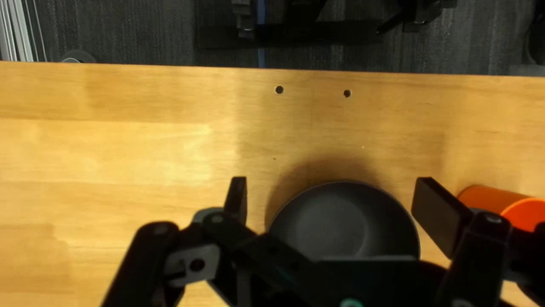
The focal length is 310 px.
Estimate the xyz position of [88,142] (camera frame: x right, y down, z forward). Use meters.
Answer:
(-0.228, -0.016, 0.385)

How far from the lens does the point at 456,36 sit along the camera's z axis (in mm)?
1122

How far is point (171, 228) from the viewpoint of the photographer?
0.108 metres

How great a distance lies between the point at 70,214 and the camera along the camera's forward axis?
0.400 metres

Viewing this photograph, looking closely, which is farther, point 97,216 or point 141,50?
point 141,50

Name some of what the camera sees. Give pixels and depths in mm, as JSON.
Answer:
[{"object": "orange cup", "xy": [485, 198], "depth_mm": 359}, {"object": "black bowl", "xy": [332, 221], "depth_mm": 397}]

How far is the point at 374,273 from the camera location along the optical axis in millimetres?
90

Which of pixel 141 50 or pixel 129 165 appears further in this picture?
pixel 141 50

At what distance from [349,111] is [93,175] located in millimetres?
327

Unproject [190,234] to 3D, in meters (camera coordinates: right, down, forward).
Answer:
(-0.030, 0.029, 0.113)

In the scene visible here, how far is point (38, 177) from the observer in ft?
1.290

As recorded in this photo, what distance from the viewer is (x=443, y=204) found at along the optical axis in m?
0.133

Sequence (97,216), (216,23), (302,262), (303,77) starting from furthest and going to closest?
1. (216,23)
2. (97,216)
3. (303,77)
4. (302,262)

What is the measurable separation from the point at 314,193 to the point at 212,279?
0.271m

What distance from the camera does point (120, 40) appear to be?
3.596ft

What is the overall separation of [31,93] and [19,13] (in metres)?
1.008

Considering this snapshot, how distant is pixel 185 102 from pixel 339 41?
2.819 feet

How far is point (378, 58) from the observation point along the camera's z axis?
112.6 centimetres
